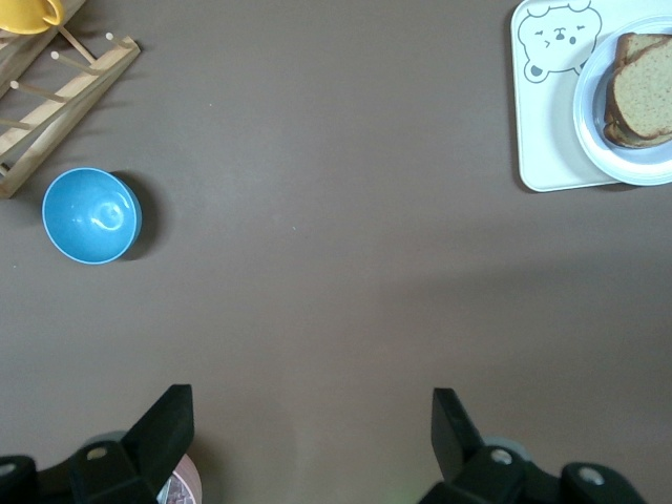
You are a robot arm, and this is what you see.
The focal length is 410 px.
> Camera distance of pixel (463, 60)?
About 22.7 inches
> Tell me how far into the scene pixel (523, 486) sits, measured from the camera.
About 3.8 inches
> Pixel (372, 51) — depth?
About 22.7 inches
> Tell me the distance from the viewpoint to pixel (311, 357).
About 25.2 inches
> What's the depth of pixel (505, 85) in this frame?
About 22.8 inches
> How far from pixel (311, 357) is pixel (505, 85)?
About 19.6 inches
